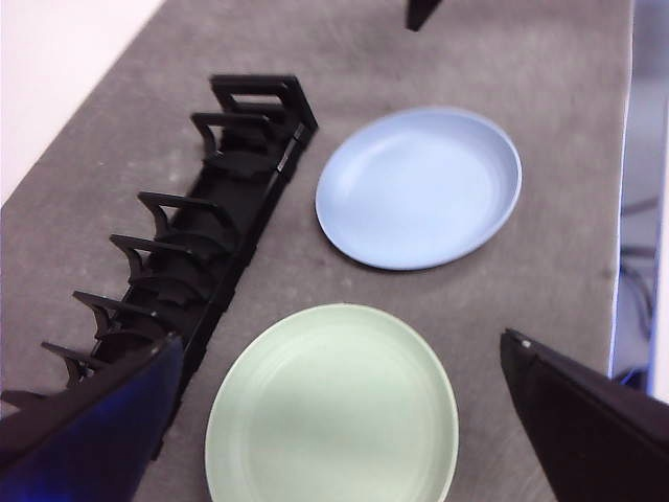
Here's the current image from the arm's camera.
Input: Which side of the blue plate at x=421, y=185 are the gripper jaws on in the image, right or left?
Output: left
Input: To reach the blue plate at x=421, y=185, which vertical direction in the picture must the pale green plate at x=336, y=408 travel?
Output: up
